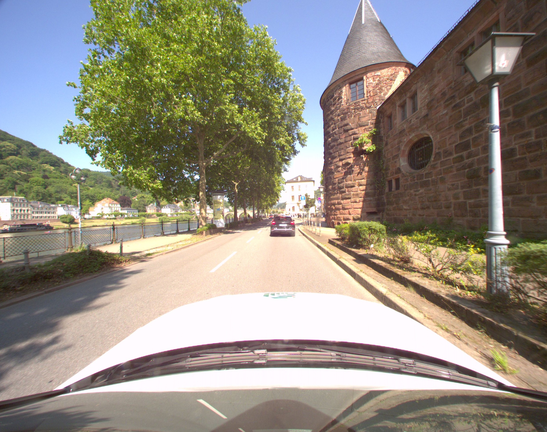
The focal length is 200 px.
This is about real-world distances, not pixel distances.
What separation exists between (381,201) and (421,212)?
380 centimetres

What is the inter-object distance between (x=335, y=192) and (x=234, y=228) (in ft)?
42.8

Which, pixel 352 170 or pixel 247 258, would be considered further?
pixel 352 170

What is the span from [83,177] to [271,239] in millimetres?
10137

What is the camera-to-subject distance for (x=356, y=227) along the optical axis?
651 cm

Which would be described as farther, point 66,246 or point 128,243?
point 128,243

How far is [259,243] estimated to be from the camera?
11156 mm

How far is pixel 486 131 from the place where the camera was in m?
2.78

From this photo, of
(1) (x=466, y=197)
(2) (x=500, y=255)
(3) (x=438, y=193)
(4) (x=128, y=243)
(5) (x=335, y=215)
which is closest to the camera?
(2) (x=500, y=255)

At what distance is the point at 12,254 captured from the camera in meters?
7.55

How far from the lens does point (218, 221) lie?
72.1 feet

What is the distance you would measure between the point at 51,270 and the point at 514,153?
14.1 metres

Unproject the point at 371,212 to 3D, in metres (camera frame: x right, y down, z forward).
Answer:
(7.25, -0.15, 15.76)

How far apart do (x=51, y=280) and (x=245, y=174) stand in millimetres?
32074

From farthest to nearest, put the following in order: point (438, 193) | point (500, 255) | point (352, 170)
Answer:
point (352, 170) → point (438, 193) → point (500, 255)

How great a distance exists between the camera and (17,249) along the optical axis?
780cm

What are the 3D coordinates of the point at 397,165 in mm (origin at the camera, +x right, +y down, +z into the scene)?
(7740, -3130, 13203)

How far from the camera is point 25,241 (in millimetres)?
8038

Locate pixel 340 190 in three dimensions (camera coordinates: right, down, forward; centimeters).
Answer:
(508, -193, 1633)

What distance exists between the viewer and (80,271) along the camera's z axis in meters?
5.90

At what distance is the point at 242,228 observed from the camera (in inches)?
995

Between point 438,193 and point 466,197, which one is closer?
point 466,197

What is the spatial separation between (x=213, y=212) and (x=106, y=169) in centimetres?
980
